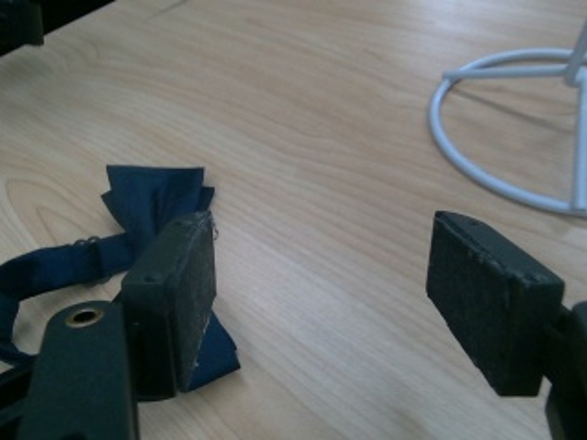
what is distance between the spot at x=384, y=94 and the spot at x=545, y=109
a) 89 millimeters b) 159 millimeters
a) 89 millimeters
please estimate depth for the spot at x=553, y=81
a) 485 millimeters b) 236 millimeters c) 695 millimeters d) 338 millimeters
b) 236 millimeters
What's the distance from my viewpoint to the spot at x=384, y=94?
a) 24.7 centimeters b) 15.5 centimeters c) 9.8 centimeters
a) 24.7 centimeters
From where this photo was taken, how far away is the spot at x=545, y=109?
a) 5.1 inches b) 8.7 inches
b) 8.7 inches
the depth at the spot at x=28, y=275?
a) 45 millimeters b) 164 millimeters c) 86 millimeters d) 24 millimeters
b) 164 millimeters
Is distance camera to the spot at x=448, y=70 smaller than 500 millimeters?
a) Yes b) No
a) Yes
